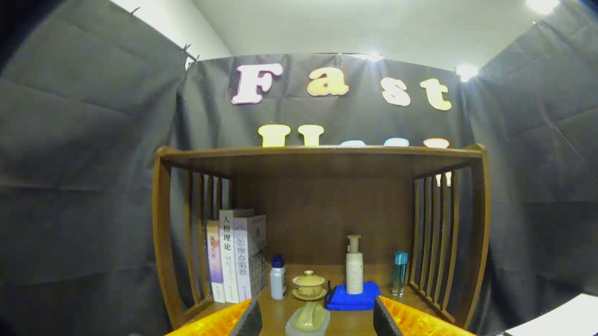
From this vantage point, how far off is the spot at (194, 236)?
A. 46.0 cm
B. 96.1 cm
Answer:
A.
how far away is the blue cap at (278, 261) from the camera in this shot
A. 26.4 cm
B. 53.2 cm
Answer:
B.
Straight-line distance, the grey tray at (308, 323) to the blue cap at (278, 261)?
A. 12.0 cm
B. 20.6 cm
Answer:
B.
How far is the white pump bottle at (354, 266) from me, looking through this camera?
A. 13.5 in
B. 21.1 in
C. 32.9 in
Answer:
B.
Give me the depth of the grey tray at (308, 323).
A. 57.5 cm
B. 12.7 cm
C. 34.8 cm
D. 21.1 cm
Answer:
C.
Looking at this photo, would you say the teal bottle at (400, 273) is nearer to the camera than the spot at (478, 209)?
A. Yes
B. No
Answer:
B.
